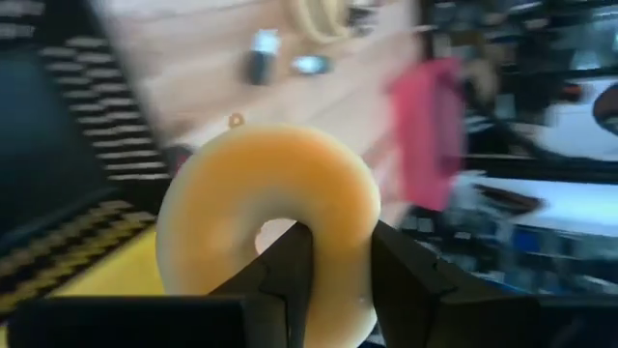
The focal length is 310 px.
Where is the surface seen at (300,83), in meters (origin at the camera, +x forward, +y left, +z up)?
(0.336, 0.011, 0.100)

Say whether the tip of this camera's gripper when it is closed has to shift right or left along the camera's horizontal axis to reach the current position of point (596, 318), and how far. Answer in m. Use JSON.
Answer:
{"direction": "right", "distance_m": 0.022}

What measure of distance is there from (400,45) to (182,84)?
1.495ft

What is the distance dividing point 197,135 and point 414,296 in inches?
8.34

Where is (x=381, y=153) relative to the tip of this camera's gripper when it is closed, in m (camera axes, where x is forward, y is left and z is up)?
(0.417, -0.109, 0.059)

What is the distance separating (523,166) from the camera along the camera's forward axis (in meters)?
0.66

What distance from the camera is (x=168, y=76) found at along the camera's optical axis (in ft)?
0.71

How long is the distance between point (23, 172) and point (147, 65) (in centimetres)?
9.4

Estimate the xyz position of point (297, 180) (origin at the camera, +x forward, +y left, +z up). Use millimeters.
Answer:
(99, 4, -1)

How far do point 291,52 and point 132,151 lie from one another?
0.19 metres

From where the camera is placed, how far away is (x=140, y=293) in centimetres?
20.3

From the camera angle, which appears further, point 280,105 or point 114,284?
point 280,105

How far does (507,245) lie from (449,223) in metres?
0.15

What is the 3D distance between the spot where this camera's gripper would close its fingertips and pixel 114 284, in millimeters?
160

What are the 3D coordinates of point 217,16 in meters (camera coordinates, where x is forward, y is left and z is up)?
(0.247, 0.074, 0.127)

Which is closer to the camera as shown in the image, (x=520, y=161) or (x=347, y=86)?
(x=347, y=86)

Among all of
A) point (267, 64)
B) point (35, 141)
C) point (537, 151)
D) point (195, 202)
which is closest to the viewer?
point (195, 202)

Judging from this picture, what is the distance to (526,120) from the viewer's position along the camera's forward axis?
644mm

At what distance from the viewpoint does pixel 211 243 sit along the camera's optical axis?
0.10 meters

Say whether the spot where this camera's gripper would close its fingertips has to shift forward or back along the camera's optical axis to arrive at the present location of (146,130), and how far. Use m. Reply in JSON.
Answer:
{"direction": "forward", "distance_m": 0.097}

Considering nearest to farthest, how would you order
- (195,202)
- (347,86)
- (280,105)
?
(195,202) < (280,105) < (347,86)

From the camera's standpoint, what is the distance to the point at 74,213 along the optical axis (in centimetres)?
17.5

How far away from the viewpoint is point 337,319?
0.312ft

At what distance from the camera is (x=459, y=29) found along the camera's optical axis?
2.087 feet

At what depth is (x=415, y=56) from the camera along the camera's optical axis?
0.64 meters

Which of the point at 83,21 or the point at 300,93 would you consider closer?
the point at 83,21

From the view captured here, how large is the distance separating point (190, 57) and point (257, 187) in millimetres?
174
